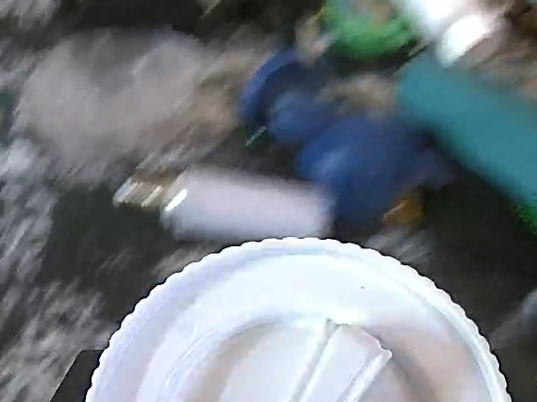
From this photo, how wide is the white bottle seen at x=213, y=204?
Roughly 0.032 meters
